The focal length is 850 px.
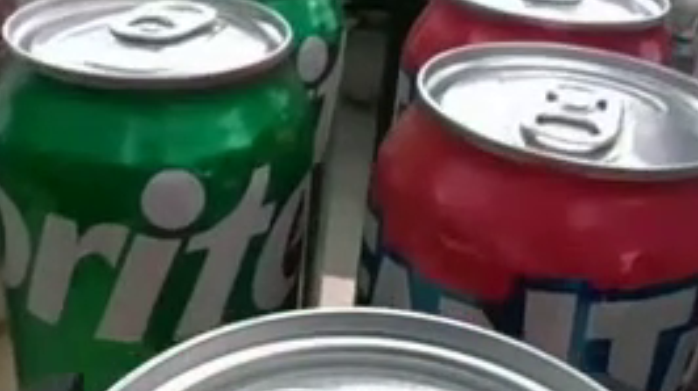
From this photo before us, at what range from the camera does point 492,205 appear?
0.134 m

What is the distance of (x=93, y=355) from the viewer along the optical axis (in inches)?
6.22

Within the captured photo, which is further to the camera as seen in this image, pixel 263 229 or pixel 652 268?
pixel 263 229

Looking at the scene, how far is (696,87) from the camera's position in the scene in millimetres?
156

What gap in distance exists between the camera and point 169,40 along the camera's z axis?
0.519ft

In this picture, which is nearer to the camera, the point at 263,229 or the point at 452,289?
the point at 452,289

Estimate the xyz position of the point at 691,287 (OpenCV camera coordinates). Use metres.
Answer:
(0.052, 0.014, 0.134)

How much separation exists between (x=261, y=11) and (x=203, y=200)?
0.047m

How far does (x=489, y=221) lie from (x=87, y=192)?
0.219 feet

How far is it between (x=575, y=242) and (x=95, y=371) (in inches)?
3.61

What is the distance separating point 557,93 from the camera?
152 millimetres

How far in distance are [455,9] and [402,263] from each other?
8.4cm

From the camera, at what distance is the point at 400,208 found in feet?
0.476

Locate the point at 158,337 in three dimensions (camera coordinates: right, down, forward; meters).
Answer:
(-0.036, 0.027, 0.156)

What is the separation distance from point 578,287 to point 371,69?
2891 mm

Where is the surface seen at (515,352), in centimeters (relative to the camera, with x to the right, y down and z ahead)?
(1.5, 1.5, 7.9)

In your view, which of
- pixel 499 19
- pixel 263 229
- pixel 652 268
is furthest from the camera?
pixel 499 19

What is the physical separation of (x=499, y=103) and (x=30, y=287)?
92mm

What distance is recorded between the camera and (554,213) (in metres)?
0.131

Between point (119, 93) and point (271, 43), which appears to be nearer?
point (119, 93)

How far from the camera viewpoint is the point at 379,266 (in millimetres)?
151

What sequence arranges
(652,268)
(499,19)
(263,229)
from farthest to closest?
(499,19), (263,229), (652,268)

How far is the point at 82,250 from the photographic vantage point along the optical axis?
0.147 meters
